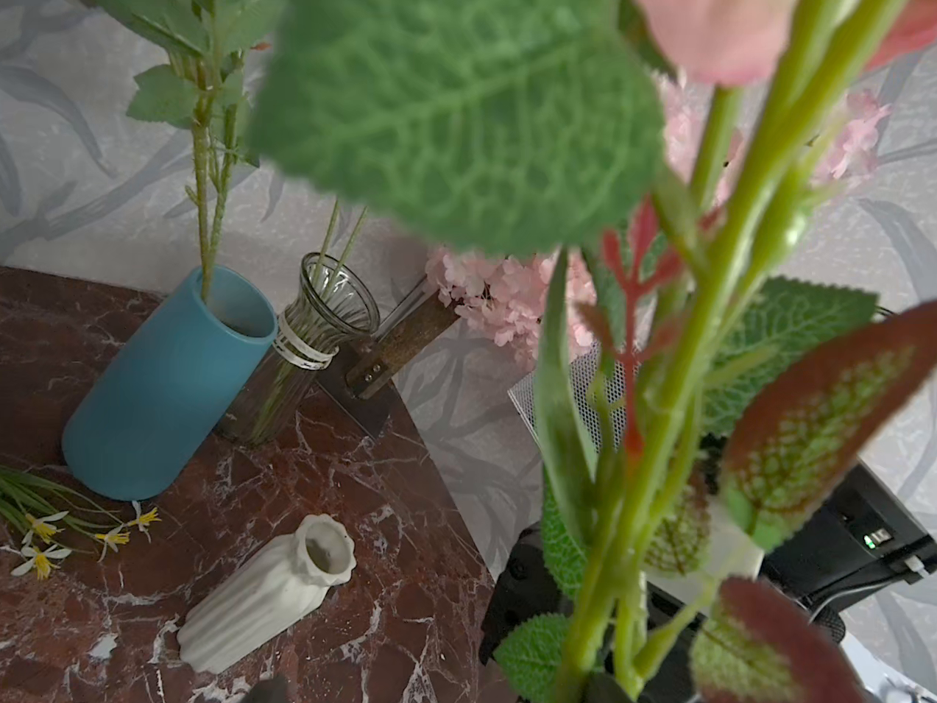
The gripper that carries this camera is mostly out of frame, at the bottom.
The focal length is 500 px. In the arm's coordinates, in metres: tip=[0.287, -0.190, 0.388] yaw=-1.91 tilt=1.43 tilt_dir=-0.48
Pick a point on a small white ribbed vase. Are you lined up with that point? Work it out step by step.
Small white ribbed vase: pixel (273, 591)
Going straight down, the gripper lands: below the image
Error right in the image ~ 0.062 m
Error up in the image ~ 0.167 m
Image right, in the arm's axes = (cos(yaw), sin(yaw)) = (cos(-1.91), sin(-1.91)) = (-0.333, -0.943)
Image up, in the arm's axes = (-sin(yaw), cos(yaw)) = (0.943, -0.333)
Move = error right * image right + error up * image up = 0.062 * (-0.333, -0.943) + 0.167 * (0.943, -0.333) = (0.137, -0.114) m
Target = tip + move = (0.287, -0.190) + (0.137, -0.114) = (0.424, -0.304) m
Distance to move = sqrt(0.137**2 + (-0.114)**2) = 0.178 m
Lined up (within 0.02 m)? 0.178 >= 0.02, so no
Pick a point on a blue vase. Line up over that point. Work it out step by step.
Blue vase: pixel (151, 410)
Going straight down, the gripper lands: below the image
Error right in the image ~ -0.069 m
Error up in the image ~ 0.267 m
Image right, in the arm's axes = (cos(yaw), sin(yaw)) = (cos(-1.91), sin(-1.91)) = (-0.333, -0.943)
Image up, in the arm's axes = (-sin(yaw), cos(yaw)) = (0.943, -0.333)
Move = error right * image right + error up * image up = -0.069 * (-0.333, -0.943) + 0.267 * (0.943, -0.333) = (0.275, -0.024) m
Target = tip + move = (0.287, -0.190) + (0.275, -0.024) = (0.562, -0.214) m
Distance to move = sqrt(0.275**2 + (-0.024)**2) = 0.276 m
Lined up to begin with (within 0.02 m)? 0.276 >= 0.02, so no
